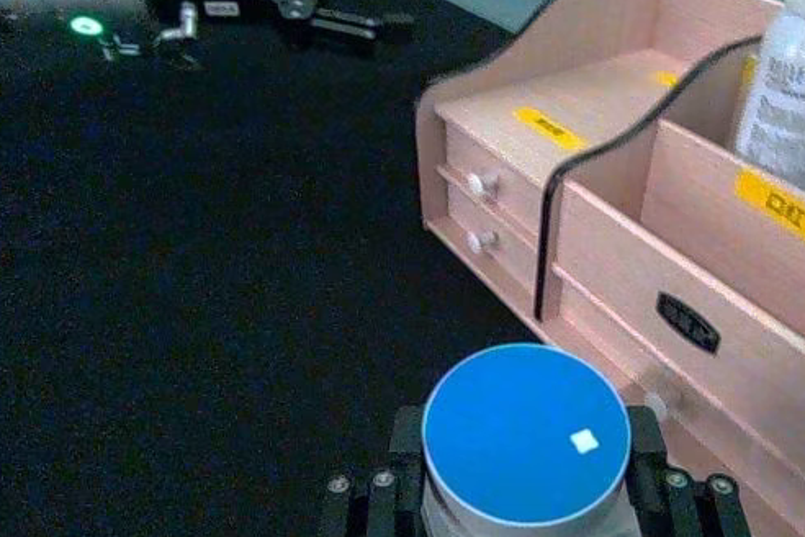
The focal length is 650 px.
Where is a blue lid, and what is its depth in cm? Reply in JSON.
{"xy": [526, 428], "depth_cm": 14.3}
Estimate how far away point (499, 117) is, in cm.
35.1
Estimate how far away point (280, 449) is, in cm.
27.9
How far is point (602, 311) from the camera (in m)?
0.292
